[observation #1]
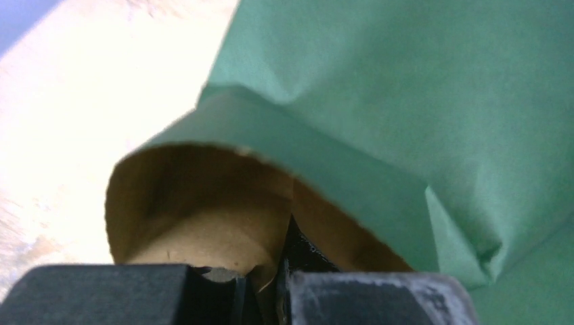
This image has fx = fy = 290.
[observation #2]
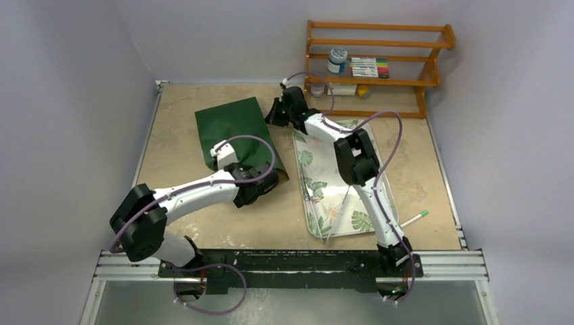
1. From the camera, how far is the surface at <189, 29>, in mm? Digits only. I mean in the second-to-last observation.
298
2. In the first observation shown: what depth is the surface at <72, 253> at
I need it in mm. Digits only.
249
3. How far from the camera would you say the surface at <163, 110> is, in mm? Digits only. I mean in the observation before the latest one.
278
